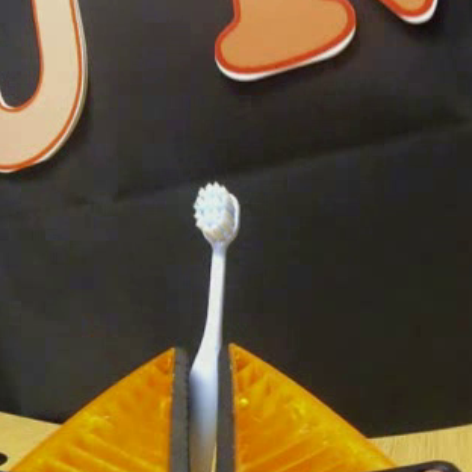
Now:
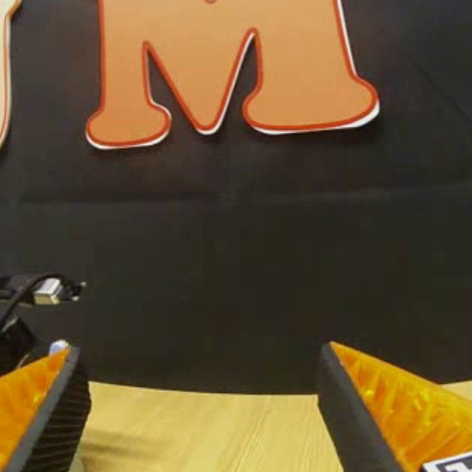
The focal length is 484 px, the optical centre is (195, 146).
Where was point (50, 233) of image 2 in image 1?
[170, 235]
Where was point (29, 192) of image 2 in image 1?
[128, 180]
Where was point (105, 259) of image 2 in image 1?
[279, 262]
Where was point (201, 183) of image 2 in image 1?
[420, 104]
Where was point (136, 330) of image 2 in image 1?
[343, 369]
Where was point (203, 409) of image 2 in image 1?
[469, 468]
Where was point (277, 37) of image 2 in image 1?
out of view
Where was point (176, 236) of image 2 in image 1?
[402, 201]
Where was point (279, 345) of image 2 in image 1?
out of view
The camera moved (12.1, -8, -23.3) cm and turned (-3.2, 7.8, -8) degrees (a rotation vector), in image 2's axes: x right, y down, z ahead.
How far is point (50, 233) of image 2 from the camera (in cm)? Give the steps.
In image 1: (170, 235)
Lens distortion: too large to triangulate
Estimated depth: about 64.9 cm
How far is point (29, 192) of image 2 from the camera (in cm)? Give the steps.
In image 1: (128, 180)
Lens distortion: too large to triangulate
Estimated depth: about 66.5 cm
